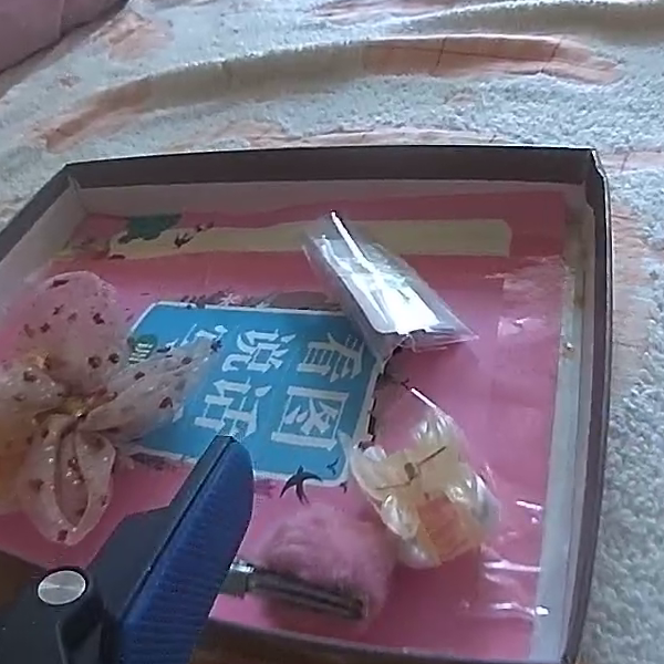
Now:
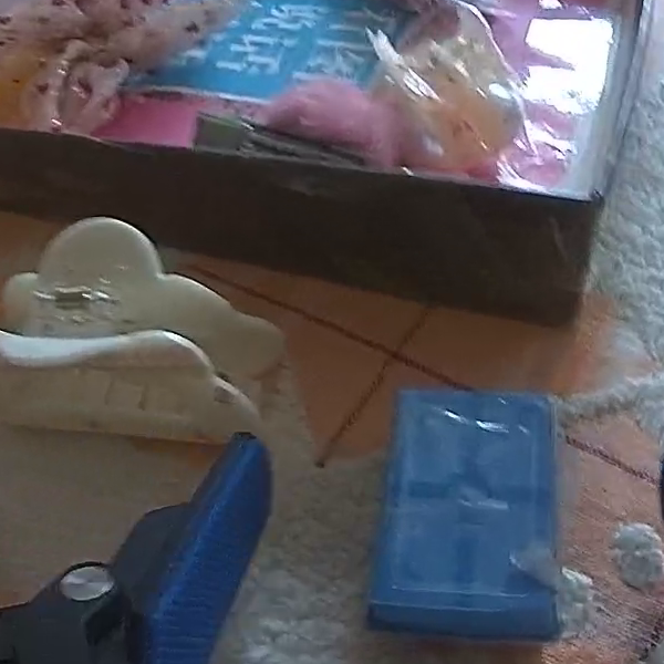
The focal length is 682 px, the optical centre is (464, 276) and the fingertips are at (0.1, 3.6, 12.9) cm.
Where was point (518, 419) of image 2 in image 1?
out of view
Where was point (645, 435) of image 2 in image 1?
out of view
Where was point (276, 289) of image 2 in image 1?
out of view
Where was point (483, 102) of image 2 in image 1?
[458, 516]
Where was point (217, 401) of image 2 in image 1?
out of view
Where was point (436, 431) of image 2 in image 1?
out of view
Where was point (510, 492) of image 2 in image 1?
out of view
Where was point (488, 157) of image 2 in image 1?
[470, 559]
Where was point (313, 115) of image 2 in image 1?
[306, 564]
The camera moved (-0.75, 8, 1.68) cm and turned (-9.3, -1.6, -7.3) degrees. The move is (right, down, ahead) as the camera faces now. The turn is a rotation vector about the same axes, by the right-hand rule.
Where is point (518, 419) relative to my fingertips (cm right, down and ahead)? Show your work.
Match in image 1: out of view, so can't triangulate
Depth by eye ~ 11.5 cm
Right of the camera = (x - centre x) * depth / focal length = (518 - 464) * 11.5 / 682 = 0.9 cm
Down from the camera = (y - centre y) * depth / focal length = (419 - 276) * 11.5 / 682 = 2.4 cm
From the fingertips = (right, down, depth) - fingertips = (0.9, 2.4, 11.5) - (0.1, 3.6, 12.9) = (0.8, -1.2, -1.4) cm
Would the fingertips close on that exact spot? maybe
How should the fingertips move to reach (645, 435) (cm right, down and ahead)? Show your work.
Match in image 1: out of view, so can't triangulate
Depth by eye ~ 13.6 cm
Right of the camera ~ 3.8 cm
Down from the camera ~ 3.3 cm
From the fingertips = (right, down, depth) - fingertips = (3.8, 3.3, 13.6) - (0.1, 3.6, 12.9) = (3.7, -0.3, 0.7) cm
Would the fingertips close on that exact spot? maybe
